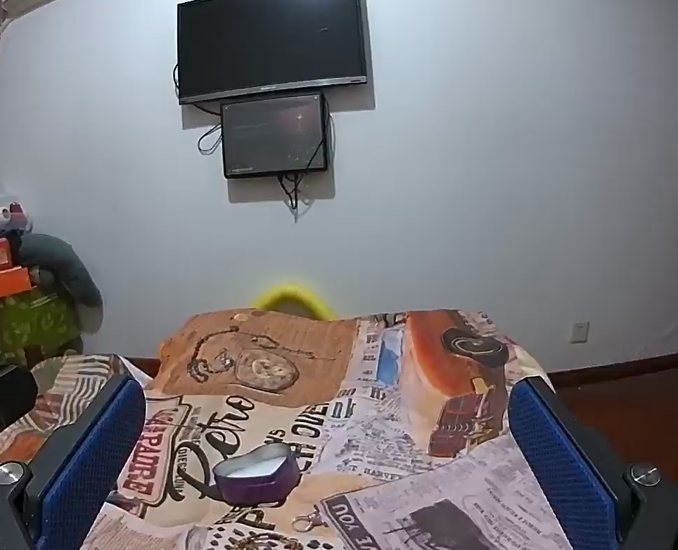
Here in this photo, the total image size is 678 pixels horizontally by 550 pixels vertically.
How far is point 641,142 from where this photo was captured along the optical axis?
4.791ft

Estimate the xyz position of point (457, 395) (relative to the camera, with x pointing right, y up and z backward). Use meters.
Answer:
(0.221, -0.224, -0.768)

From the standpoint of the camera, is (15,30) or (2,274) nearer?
(2,274)

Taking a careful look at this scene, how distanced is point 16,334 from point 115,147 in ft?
2.94

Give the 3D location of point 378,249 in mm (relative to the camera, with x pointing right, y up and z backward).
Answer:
(151, 96, -1654)

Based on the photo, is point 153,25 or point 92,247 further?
point 92,247

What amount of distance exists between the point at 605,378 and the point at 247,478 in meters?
1.86

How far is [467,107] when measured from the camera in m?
1.50

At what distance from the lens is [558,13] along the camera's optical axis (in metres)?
1.38

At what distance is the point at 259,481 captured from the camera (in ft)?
1.40

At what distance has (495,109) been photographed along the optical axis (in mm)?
1497

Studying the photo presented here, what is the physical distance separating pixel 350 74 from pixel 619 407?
1.73 meters

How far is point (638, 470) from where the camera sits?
0.07 meters

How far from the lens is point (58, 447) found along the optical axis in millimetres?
77

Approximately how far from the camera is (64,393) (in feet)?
3.45

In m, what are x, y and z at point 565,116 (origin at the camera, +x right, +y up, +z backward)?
(0.903, 0.619, -1.475)

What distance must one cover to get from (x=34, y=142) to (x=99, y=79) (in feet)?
1.56

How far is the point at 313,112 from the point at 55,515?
1552mm

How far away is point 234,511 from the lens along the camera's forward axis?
16.86 inches

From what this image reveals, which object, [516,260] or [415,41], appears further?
[516,260]

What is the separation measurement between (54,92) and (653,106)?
2724mm
